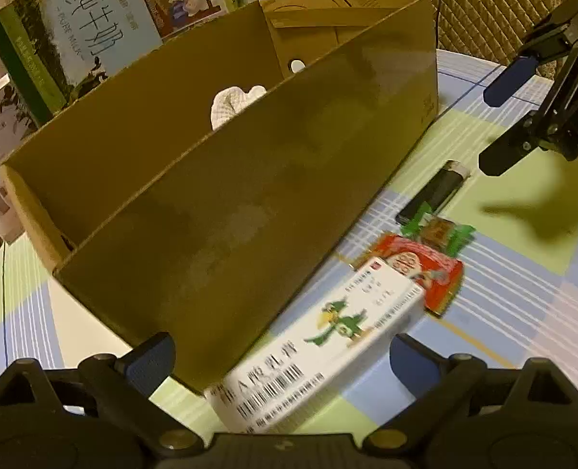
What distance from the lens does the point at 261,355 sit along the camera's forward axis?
183 mm

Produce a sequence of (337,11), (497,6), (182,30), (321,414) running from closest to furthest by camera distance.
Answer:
1. (321,414)
2. (337,11)
3. (182,30)
4. (497,6)

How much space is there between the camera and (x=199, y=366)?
17.7 cm

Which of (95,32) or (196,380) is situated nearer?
(196,380)

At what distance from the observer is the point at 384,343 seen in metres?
0.18

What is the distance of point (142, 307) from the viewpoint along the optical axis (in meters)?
0.14

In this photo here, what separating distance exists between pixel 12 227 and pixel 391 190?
47.3cm

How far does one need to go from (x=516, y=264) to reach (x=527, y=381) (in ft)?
0.54

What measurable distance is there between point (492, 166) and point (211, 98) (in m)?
0.30

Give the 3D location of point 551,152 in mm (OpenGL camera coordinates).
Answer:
(246, 80, -264)

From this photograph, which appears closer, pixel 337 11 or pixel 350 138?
pixel 350 138

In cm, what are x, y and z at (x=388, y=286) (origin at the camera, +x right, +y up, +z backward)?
(5.6, -2.9, -19.4)

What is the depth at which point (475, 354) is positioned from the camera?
0.17m

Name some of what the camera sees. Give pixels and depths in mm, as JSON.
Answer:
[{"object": "white carton", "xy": [317, 344], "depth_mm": 180}]

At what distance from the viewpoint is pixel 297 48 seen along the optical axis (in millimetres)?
394

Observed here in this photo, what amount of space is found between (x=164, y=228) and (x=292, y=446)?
3.89 inches

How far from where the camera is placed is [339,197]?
0.751 ft

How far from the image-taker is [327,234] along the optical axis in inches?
9.23
